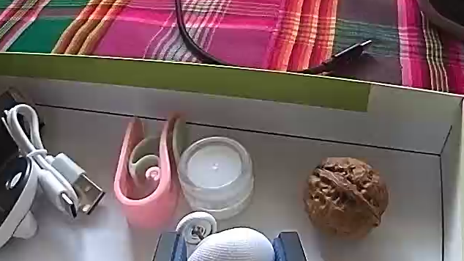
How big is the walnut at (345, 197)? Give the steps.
Real size ≈ 2.9 cm
Endpoints: (305, 187), (386, 208)
Apparent size = sqrt((386 - 305)^2 + (208 - 187)^2) = 84 px
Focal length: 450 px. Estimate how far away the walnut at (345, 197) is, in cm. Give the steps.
Distance from the camera = focal length * real size / apparent size = 450 * 2.9 / 84 = 15.5 cm
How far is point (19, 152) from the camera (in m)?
0.185
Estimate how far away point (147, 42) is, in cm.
24.4
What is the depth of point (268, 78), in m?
0.169
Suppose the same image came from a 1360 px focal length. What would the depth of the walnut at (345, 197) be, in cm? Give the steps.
Distance from the camera = focal length * real size / apparent size = 1360 * 2.9 / 84 = 47.0 cm
